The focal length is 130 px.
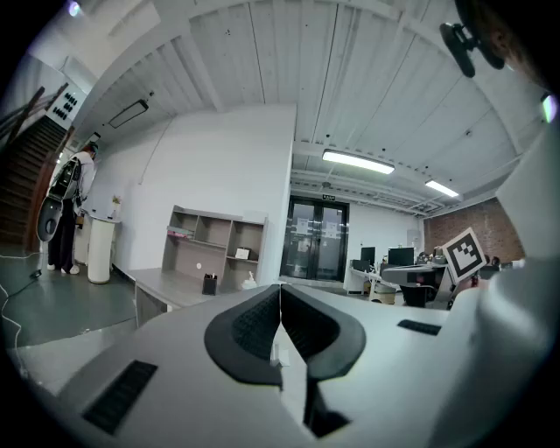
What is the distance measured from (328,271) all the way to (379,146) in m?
3.227

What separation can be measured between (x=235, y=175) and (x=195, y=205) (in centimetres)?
47.8

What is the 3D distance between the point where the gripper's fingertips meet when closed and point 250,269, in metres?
0.982

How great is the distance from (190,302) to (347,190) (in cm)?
408.1

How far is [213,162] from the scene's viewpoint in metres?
1.209

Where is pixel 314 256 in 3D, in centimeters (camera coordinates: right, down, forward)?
(99.6, 98.0, 357.2)

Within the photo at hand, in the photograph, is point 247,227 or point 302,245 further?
point 302,245

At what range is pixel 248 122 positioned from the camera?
4.273ft

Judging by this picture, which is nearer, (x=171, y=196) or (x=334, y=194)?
(x=171, y=196)

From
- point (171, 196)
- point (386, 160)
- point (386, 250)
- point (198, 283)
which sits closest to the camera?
point (198, 283)

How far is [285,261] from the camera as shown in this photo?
3.575 metres

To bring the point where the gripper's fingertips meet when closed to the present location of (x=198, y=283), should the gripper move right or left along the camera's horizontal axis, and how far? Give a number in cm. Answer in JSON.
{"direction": "left", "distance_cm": 64.0}

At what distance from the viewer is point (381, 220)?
360.5 centimetres

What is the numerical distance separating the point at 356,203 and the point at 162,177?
4.540 metres

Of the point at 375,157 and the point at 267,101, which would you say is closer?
the point at 267,101

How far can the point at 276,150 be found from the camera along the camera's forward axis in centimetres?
120.6

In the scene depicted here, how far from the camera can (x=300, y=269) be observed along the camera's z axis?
3.517m

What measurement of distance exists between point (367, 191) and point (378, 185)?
665 mm

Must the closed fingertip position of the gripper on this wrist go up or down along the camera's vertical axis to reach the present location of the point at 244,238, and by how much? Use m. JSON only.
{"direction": "down", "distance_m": 0.081}

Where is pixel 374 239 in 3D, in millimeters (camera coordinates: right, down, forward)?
(2930, 530, 3507)

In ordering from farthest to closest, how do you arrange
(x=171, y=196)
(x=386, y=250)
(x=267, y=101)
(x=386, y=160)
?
(x=386, y=250) > (x=386, y=160) > (x=267, y=101) > (x=171, y=196)

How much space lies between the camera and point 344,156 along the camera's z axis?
1607mm

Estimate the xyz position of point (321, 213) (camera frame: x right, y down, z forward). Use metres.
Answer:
(1.263, -0.241, 3.812)

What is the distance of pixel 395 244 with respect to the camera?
343.3 cm

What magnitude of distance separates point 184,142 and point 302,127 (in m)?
1.693

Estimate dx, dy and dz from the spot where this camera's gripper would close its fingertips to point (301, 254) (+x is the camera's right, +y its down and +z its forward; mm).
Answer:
(617, 848, 3490)

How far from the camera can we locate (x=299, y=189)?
3.515 metres
